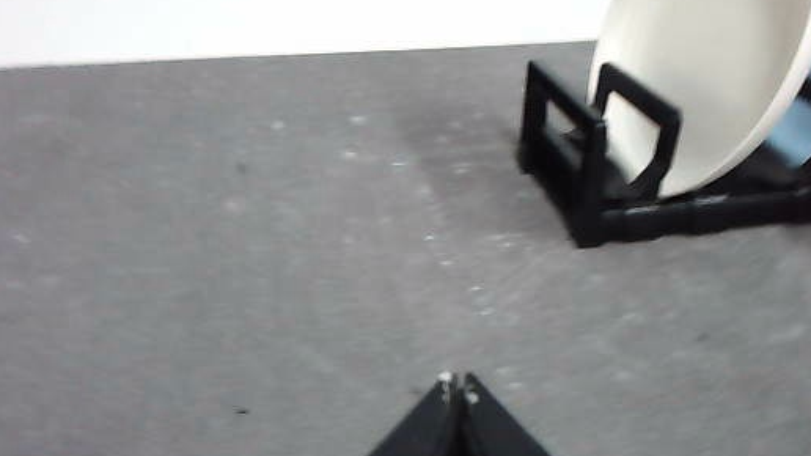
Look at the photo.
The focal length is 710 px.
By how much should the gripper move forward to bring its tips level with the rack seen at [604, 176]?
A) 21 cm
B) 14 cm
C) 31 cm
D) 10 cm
C) 31 cm
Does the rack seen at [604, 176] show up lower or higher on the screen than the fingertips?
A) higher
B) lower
A) higher
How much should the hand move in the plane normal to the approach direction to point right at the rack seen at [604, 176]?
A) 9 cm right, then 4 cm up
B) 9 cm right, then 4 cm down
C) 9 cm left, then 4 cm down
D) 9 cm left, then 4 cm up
B) 9 cm right, then 4 cm down
